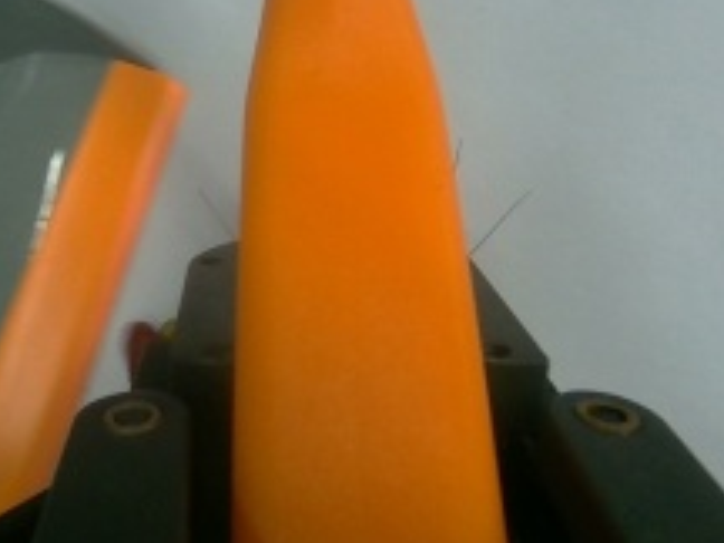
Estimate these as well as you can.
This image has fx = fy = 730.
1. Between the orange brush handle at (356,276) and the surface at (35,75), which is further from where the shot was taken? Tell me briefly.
The surface at (35,75) is the farther one.
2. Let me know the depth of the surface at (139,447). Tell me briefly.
It's 0.067 m away.
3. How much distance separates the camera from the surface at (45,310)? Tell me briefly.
Approximately 0.128 m.
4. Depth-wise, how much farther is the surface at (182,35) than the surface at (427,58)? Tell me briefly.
It's 0.074 m deeper.
